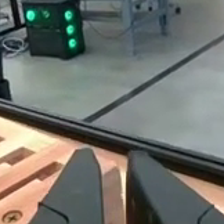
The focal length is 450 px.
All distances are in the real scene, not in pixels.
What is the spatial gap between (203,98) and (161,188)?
2.66 m

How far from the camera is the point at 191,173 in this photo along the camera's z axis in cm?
49.5

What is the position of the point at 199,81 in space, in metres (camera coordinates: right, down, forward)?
(0.560, -0.203, 2.924)

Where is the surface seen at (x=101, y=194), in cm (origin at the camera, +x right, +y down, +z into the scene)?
(-0.2, 1.4, 7.8)

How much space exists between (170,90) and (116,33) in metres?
1.19

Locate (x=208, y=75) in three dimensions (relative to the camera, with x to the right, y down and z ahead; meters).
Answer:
(0.624, -0.243, 2.980)

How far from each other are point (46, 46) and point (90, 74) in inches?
25.78

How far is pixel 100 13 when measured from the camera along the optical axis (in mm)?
3706

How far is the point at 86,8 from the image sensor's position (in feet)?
12.38

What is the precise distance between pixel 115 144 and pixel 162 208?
1.588 ft

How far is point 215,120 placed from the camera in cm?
242.6

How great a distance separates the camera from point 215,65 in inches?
122.70

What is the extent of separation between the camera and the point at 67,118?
630 millimetres

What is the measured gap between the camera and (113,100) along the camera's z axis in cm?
281.3

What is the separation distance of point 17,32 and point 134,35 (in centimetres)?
105.8

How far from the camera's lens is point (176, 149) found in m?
0.53

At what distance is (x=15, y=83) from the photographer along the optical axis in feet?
10.78
